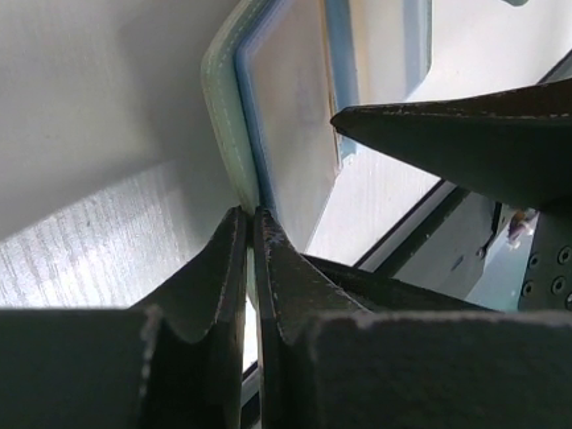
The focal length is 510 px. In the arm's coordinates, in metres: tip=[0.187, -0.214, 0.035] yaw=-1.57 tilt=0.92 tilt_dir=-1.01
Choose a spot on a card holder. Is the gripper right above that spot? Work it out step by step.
Card holder: pixel (329, 32)
Where the gripper would land: (194, 190)
Offset right in the image: about 0.068 m
Offset up in the image: about 0.040 m
Image right, in the arm's axes = (cos(yaw), sin(yaw)) = (cos(-1.57), sin(-1.57)) = (0.001, -1.000)
Image up, in the arm's axes = (-sin(yaw), cos(yaw)) = (1.000, 0.001)
Move = offset right * image right + offset up * image up = 0.068 * (0.001, -1.000) + 0.040 * (1.000, 0.001) = (0.040, -0.068) m
Goal = tip + move = (0.187, -0.214) + (0.040, -0.068) = (0.227, -0.282) m
Length of the move = sqrt(0.040^2 + (-0.068)^2) = 0.079 m
Lined up (within 0.02 m)? 0.079 >= 0.02, so no
